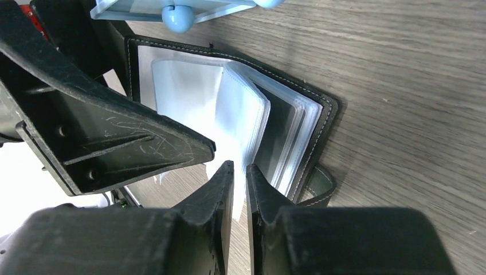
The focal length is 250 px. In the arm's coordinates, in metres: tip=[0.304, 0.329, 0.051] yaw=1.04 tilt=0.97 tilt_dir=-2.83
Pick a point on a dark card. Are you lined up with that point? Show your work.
Dark card: pixel (281, 132)
Going straight down, the gripper lands at: (265, 156)
Error right in the image: about 0.013 m
Error up in the image: about 0.020 m
Image right, in the arm's axes = (cos(yaw), sin(yaw)) = (cos(1.04), sin(1.04)) = (0.506, 0.862)
Image up, in the arm's axes = (-sin(yaw), cos(yaw)) = (-0.862, 0.506)
Move = error right * image right + error up * image up = 0.013 * (0.506, 0.862) + 0.020 * (-0.862, 0.506) = (-0.011, 0.021) m
Goal = tip + move = (0.304, 0.329) + (-0.011, 0.021) = (0.293, 0.350) m
Length of the move = sqrt((-0.011)^2 + 0.021^2) = 0.024 m
Lined up (within 0.02 m)? 0.024 >= 0.02, so no
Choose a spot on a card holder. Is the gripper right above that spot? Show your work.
Card holder: pixel (321, 114)
Going straight down, the gripper lands at: (265, 156)
Error right in the image: about 0.034 m
Error up in the image: about 0.034 m
Image right, in the arm's axes = (cos(yaw), sin(yaw)) = (cos(1.04), sin(1.04)) = (0.506, 0.862)
Image up, in the arm's axes = (-sin(yaw), cos(yaw)) = (-0.862, 0.506)
Move = error right * image right + error up * image up = 0.034 * (0.506, 0.862) + 0.034 * (-0.862, 0.506) = (-0.012, 0.047) m
Goal = tip + move = (0.304, 0.329) + (-0.012, 0.047) = (0.292, 0.376) m
Length of the move = sqrt((-0.012)^2 + 0.047^2) = 0.049 m
Lined up (within 0.02 m)? 0.049 >= 0.02, so no
